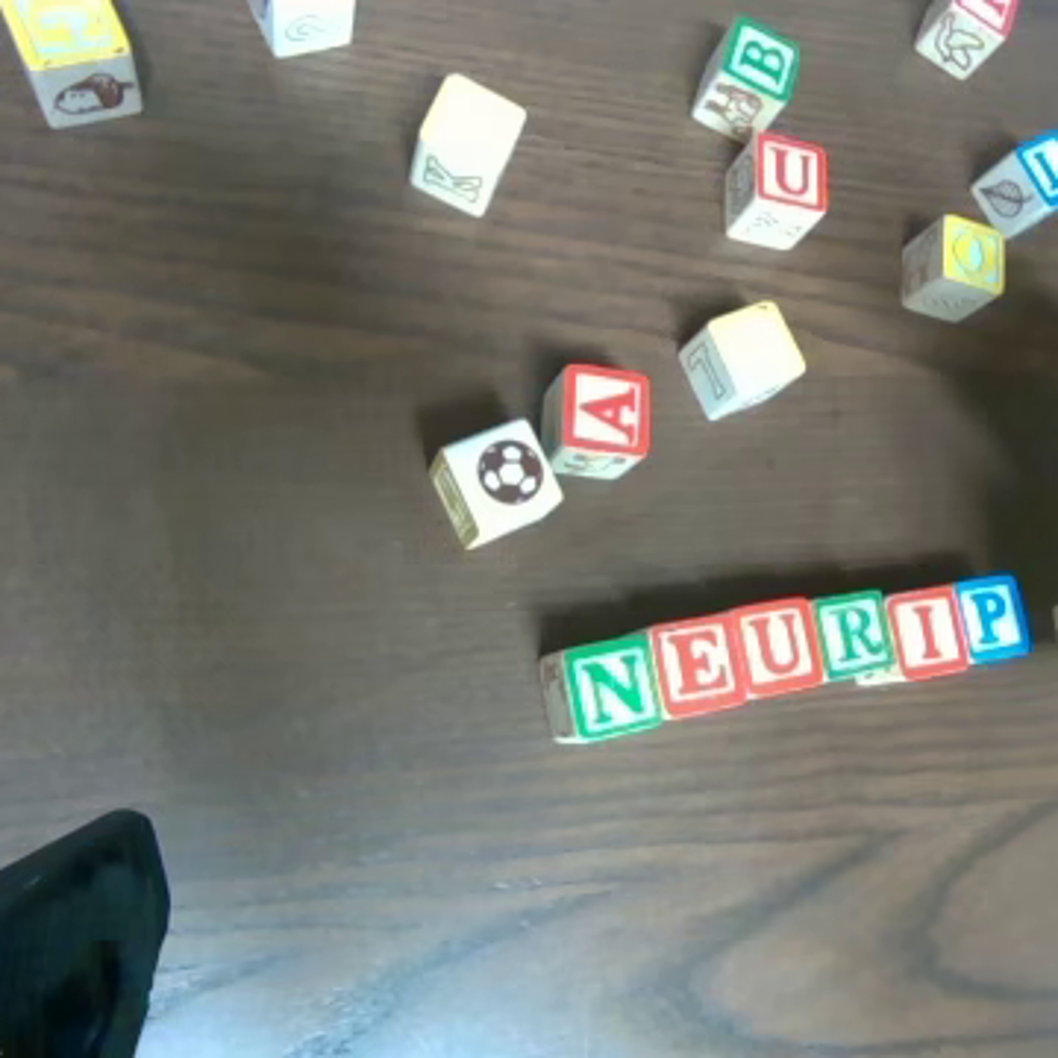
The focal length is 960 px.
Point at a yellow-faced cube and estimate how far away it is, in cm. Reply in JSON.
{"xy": [953, 254], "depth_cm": 38.5}
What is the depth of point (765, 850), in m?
0.34
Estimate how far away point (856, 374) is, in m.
0.39
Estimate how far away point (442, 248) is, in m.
0.34
